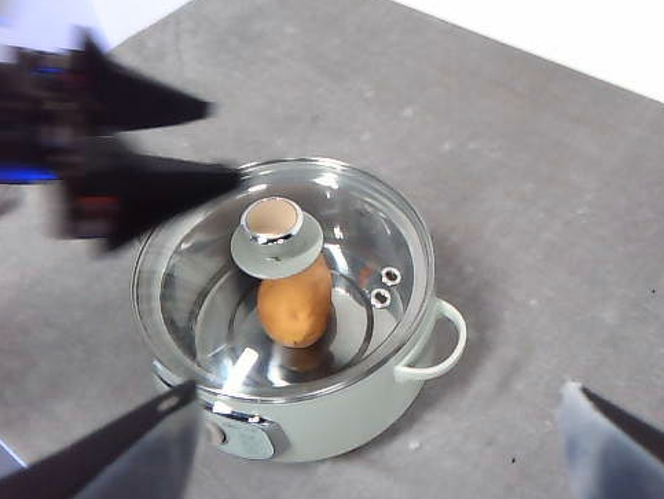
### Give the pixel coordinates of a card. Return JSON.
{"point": null}

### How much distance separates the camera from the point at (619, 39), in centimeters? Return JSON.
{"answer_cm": 77.3}

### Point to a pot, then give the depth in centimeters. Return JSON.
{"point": [310, 393], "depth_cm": 43.2}

